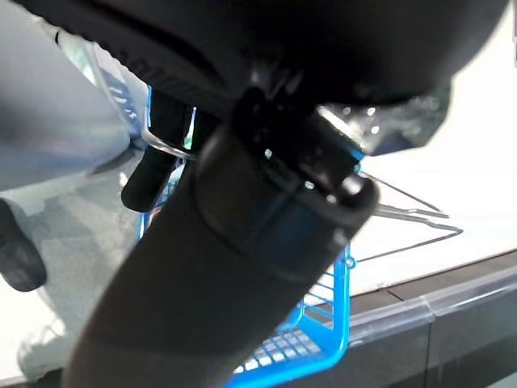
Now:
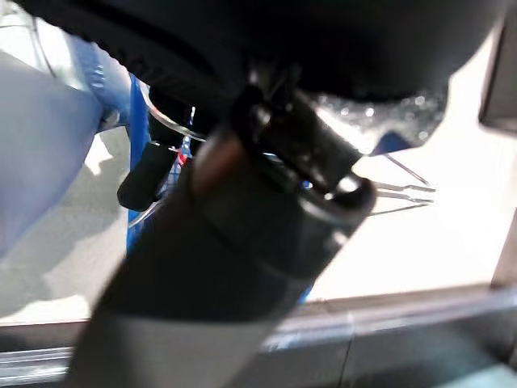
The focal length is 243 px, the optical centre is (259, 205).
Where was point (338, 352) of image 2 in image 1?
[418, 338]
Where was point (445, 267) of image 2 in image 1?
[515, 223]
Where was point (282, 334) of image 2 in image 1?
[353, 329]
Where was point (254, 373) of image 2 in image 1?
[330, 377]
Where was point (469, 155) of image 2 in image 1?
[516, 92]
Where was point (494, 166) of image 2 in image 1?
out of view
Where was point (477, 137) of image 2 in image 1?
out of view
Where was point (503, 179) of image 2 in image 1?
out of view
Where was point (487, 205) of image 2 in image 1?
out of view
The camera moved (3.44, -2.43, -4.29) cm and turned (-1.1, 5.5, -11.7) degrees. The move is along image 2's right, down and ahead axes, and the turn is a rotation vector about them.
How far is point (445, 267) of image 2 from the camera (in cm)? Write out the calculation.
Same point in image 1: (515, 223)
Lens distortion: too large to triangulate
Estimated depth ≈ 83.2 cm
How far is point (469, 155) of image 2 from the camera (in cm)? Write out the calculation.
Same point in image 1: (516, 92)
Lens distortion: too large to triangulate
Estimated depth ≈ 73.5 cm
